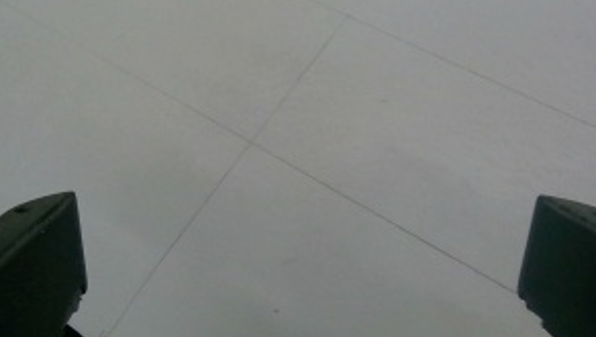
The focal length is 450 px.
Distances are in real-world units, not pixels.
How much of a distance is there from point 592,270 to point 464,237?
119 millimetres

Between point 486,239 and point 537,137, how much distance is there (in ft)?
0.19

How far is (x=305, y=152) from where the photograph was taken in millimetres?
209

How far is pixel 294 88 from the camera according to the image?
8.82 inches

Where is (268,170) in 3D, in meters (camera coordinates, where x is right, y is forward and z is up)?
(-0.014, 0.204, -0.001)

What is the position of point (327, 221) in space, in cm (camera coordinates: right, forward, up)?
(1.2, 19.5, -2.3)

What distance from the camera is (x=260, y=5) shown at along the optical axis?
24.8cm

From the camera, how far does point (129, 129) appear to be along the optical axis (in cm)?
21.1

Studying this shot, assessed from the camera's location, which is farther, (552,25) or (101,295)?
(552,25)

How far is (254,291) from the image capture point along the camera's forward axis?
180 millimetres

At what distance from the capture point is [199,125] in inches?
8.40

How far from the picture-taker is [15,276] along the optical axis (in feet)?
0.21

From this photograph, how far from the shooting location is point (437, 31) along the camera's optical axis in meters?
0.24

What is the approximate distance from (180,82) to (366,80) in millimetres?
94

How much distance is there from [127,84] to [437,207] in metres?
0.16

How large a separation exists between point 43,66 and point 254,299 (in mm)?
165

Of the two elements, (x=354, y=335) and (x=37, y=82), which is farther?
(x=37, y=82)

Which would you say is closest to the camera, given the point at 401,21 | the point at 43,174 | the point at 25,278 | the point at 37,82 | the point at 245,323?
the point at 25,278

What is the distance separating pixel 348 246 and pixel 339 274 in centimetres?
1.3

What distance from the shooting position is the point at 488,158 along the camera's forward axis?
21.2cm

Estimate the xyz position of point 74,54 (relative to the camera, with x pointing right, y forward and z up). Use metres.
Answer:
(-0.120, 0.229, 0.061)

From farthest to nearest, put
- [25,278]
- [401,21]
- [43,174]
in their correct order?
1. [401,21]
2. [43,174]
3. [25,278]

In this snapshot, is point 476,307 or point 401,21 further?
point 401,21
